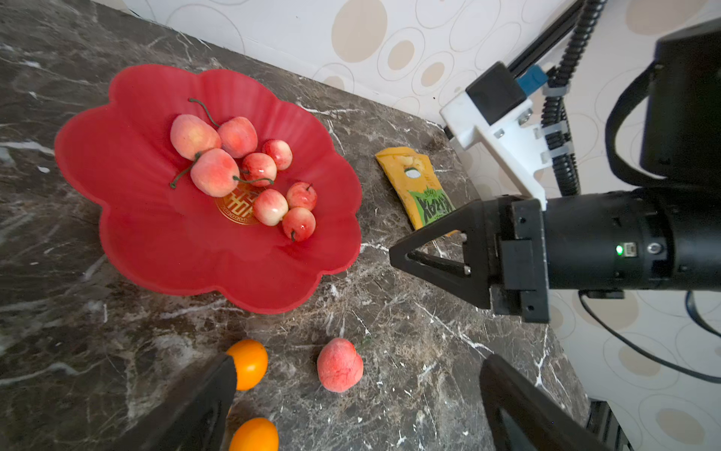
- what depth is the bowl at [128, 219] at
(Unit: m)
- 0.182 m.
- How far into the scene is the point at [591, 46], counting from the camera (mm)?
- 548 mm.
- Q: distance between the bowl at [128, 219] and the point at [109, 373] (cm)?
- 9.8 cm.
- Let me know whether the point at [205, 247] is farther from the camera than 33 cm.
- No.
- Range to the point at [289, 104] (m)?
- 0.317 m.
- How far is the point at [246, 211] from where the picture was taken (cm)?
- 27.5 cm.
